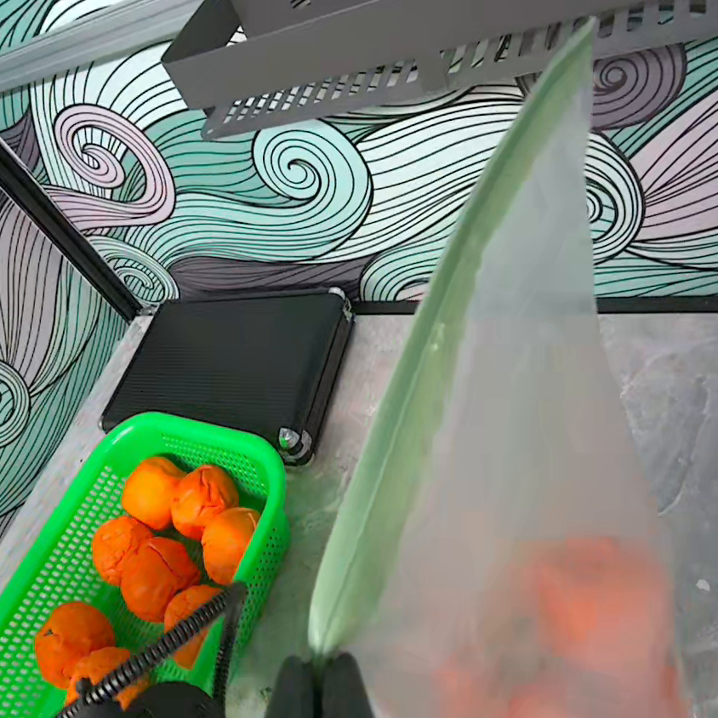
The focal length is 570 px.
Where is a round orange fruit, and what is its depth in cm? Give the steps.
Pixel: (205, 494)
Edge pixels: (173, 524), (228, 474)
Size in pixels = √((228 - 173)² + (524 - 474)²) = 74 px
Physical size ≈ 7.1 cm
Depth = focal length · physical size / size in pixels = 570 · 7.1 / 74 = 54.7 cm
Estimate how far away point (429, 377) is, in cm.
9.6
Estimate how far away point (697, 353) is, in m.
0.54
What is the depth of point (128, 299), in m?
0.92
